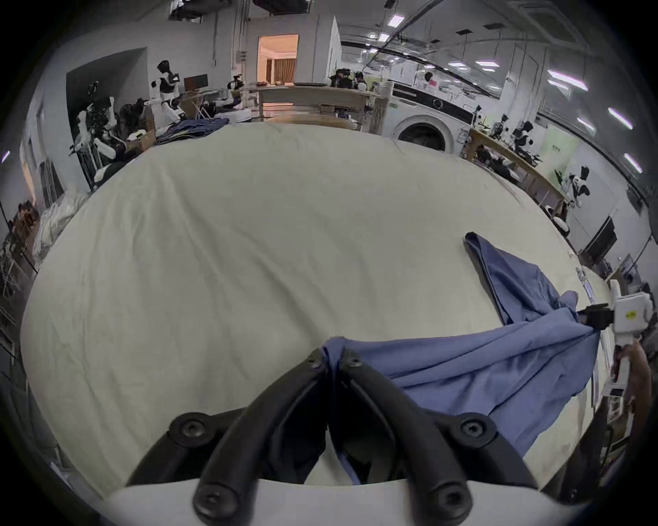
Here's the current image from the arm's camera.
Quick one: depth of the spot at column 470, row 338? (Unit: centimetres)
14.6 centimetres

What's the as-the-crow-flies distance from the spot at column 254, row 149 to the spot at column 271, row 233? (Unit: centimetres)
33.2 centimetres

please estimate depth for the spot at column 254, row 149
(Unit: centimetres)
41.2 centimetres

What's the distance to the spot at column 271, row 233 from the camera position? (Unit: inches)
9.0 inches

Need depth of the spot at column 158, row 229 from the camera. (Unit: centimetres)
21.1 centimetres

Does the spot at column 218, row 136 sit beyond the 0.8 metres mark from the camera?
no

